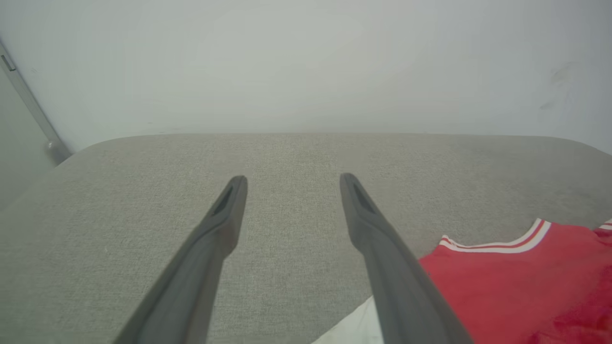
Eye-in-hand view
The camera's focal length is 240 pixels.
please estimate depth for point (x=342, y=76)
57.6cm.
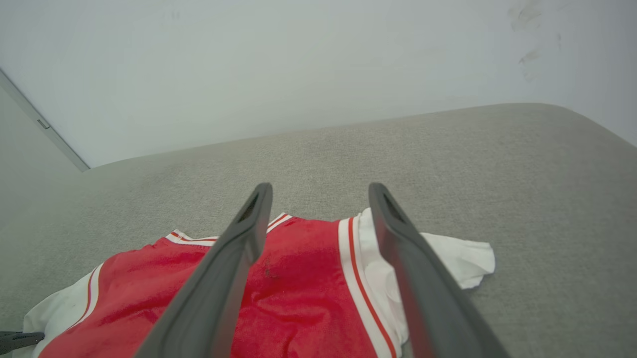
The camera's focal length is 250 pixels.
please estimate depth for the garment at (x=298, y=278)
20.1cm.
